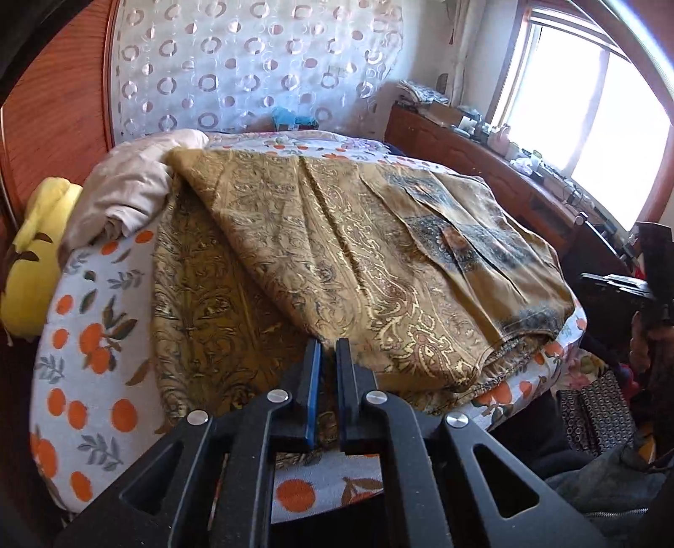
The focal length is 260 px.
Query: Along the viewing direction, how far away is the spot at pixel (268, 200)?
Result: 0.236 metres
Query: Tell me whether the spot at pixel (224, 247) is closer to the camera than the spot at pixel (418, 132). Return a boolean.
Result: true
Query: How far from the camera would you say the spot at pixel (164, 198) is?
Result: 0.216 metres
Query: how far is it the spot at pixel (164, 198) to the spot at pixel (398, 138)
Result: 2.149 metres
Query: I want to know how far the spot at pixel (149, 174) is from the camera.
Result: 0.200 metres
Query: What distance separates the spot at pixel (398, 138) from the camera?
Result: 1.887 metres
Query: From this vantage point, how far off is the spot at pixel (269, 157)?
Result: 0.296 metres
